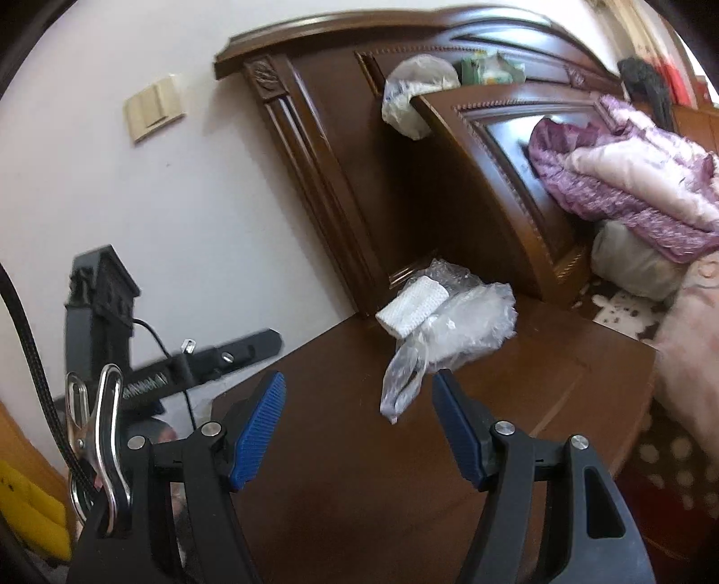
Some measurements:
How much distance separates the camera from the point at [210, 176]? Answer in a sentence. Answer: It's roughly 31.8cm from the lens.
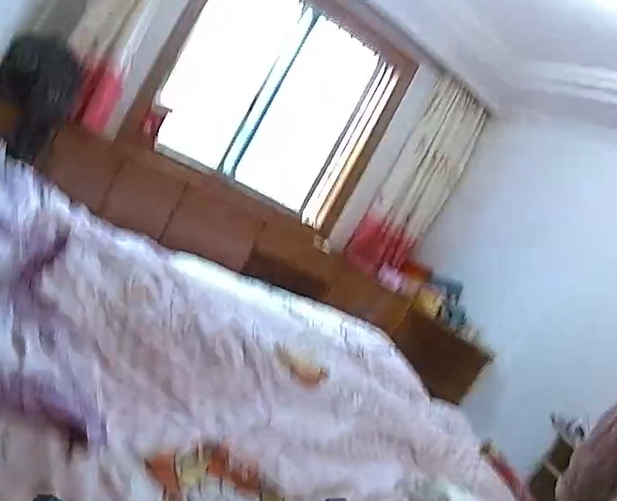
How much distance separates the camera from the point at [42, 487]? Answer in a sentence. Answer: It's roughly 39.2cm from the lens.
